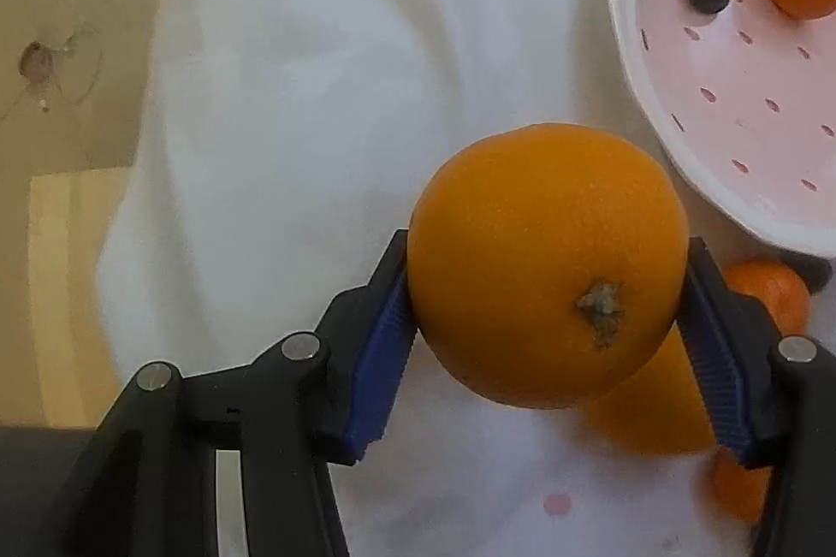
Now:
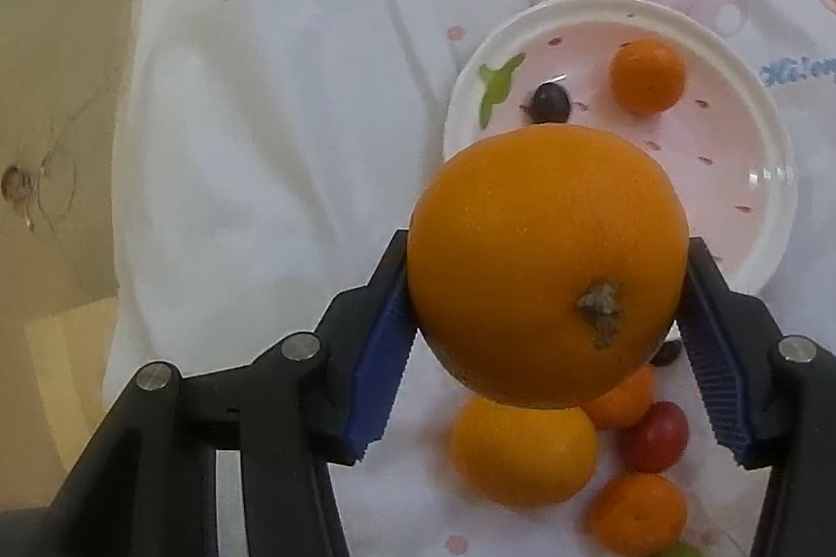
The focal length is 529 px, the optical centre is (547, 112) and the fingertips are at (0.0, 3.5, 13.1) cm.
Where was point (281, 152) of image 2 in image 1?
out of view
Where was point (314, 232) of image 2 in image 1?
[433, 73]
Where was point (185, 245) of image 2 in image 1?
[247, 78]
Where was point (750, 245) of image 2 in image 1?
out of view
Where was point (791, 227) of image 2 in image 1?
out of view
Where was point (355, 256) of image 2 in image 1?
[481, 110]
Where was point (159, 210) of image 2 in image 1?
[219, 36]
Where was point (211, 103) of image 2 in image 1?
out of view
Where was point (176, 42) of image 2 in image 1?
out of view
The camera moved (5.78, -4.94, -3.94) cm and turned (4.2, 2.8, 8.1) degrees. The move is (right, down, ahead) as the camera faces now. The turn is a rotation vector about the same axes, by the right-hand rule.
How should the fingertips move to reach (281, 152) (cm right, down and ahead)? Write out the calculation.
Same point in image 1: out of view, so can't triangulate
Estimated depth ~ 23.3 cm
Right of the camera ~ -12.9 cm
Down from the camera ~ 1.9 cm
Offset = (right, down, depth) - fingertips = (-12.9, 1.9, 23.3) - (0.0, 3.5, 13.1) = (-12.9, -1.6, 10.2) cm
Between the fingers? no
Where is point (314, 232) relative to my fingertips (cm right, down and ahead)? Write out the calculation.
Same point in image 1: (433, 73)
Lens distortion: too large to triangulate
Estimated depth ~ 22.4 cm
Right of the camera ~ -10.8 cm
Down from the camera ~ 5.6 cm
Offset = (right, down, depth) - fingertips = (-10.8, 5.6, 22.4) - (0.0, 3.5, 13.1) = (-10.8, 2.1, 9.3) cm
Between the fingers? no
